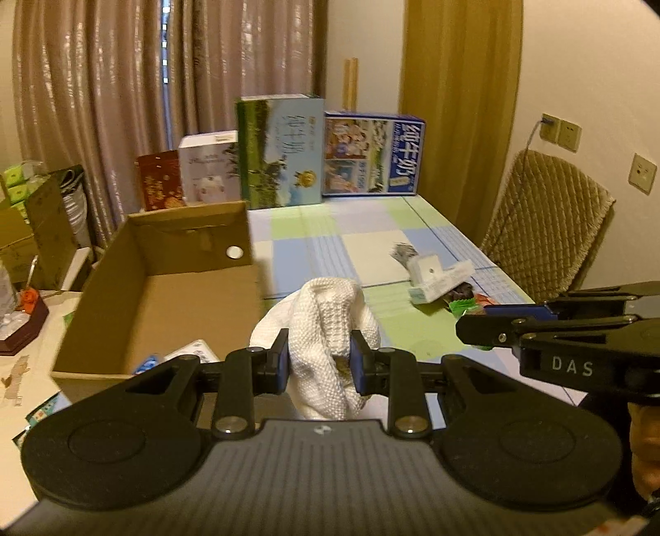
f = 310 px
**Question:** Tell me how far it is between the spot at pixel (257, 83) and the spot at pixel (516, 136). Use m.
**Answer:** approximately 1.210 m

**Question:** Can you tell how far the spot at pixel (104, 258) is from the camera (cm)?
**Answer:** approximately 34.4 cm

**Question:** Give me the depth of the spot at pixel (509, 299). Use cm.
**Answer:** approximately 49.8 cm

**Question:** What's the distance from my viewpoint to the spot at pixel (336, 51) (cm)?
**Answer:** approximately 119.6 cm

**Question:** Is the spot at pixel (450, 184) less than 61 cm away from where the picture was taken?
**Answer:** nope

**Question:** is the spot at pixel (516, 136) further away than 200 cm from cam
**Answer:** nope

